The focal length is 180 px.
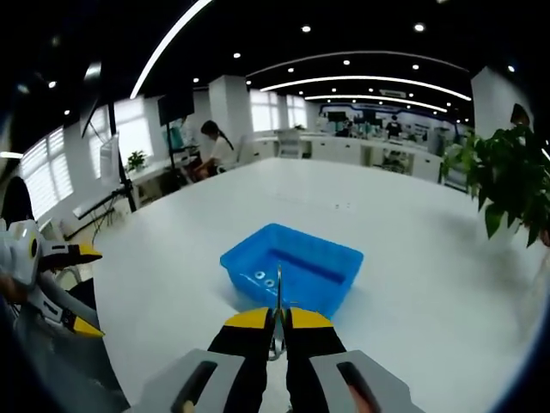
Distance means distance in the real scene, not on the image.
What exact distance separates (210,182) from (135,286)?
614 mm

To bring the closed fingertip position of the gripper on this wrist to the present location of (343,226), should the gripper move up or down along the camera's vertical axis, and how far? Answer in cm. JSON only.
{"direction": "up", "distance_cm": 4.8}

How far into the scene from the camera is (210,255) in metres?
0.331

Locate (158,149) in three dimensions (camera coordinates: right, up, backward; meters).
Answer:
(-2.882, 1.726, -3.494)

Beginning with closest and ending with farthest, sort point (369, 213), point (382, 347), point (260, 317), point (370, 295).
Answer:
point (260, 317), point (382, 347), point (370, 295), point (369, 213)

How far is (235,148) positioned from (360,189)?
2.040 metres

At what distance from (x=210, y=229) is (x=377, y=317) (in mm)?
385

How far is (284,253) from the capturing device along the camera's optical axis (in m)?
0.309

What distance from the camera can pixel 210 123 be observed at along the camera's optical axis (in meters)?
1.866

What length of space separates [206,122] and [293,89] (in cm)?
480.4

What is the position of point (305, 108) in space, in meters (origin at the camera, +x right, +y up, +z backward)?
(0.993, 3.910, -5.477)

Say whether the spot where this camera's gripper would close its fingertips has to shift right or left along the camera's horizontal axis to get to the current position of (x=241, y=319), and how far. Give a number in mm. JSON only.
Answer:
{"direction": "left", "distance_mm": 23}

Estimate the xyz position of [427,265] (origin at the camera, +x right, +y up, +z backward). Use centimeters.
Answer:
(27.5, -8.2, -24.1)

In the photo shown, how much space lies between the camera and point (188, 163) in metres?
2.076

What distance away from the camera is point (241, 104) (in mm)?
3722

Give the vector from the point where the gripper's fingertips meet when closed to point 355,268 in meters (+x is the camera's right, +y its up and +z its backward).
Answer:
(0.092, 0.003, -0.080)

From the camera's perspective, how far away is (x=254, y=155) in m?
3.559

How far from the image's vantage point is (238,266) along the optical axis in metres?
0.266

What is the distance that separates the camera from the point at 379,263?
0.890ft

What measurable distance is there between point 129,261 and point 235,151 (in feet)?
7.070

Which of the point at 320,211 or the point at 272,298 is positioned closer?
the point at 272,298

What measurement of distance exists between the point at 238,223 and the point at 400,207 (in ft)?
1.485

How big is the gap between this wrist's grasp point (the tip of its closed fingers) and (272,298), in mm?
75

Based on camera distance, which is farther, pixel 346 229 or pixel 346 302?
pixel 346 229

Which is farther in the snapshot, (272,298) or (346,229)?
(346,229)

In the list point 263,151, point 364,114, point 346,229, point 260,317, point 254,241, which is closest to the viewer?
point 260,317

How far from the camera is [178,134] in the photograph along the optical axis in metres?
1.499
